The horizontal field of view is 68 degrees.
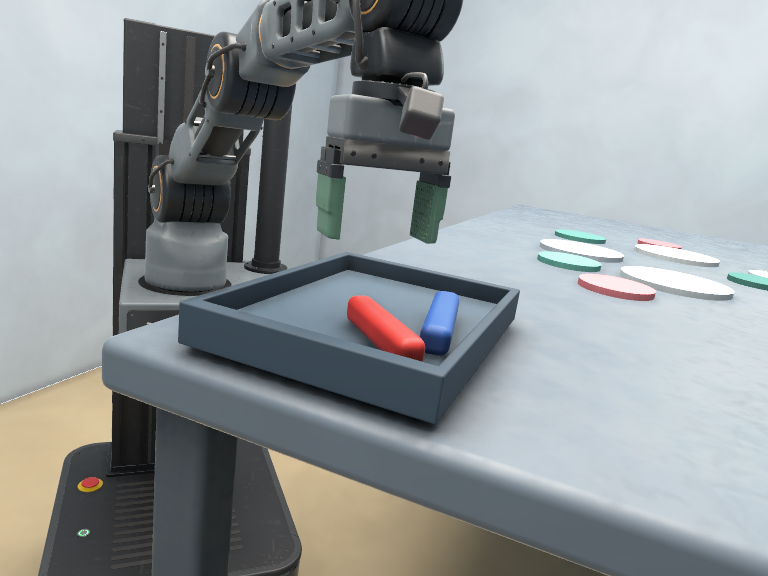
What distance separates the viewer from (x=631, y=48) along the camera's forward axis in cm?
289.3

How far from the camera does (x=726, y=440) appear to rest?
17.54 inches

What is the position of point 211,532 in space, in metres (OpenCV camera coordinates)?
(-0.169, 0.240, 0.556)

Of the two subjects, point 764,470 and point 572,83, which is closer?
point 764,470

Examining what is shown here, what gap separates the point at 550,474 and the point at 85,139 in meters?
2.12

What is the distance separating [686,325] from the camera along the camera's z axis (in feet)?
2.54

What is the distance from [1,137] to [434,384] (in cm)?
189.4

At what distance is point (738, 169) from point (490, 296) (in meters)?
2.77

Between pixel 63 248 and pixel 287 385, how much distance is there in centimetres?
192.6

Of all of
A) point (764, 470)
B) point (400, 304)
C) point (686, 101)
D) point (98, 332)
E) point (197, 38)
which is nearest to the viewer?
point (764, 470)

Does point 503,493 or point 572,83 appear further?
point 572,83

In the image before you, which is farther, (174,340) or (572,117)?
(572,117)

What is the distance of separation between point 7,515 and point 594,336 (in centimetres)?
151.7

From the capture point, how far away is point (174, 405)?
1.506 ft

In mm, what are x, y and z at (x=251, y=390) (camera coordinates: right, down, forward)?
(-100, 78, 430)

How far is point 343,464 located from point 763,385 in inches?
17.81

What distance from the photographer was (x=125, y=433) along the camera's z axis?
1.24 m

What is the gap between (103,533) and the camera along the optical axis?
42.44 inches

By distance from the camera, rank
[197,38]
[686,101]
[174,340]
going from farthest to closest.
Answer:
1. [686,101]
2. [197,38]
3. [174,340]

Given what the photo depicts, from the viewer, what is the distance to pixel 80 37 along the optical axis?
1.91 meters

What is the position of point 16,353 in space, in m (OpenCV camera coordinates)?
(-1.260, 0.225, 1.947)

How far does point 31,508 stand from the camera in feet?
4.83

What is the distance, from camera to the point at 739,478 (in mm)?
391
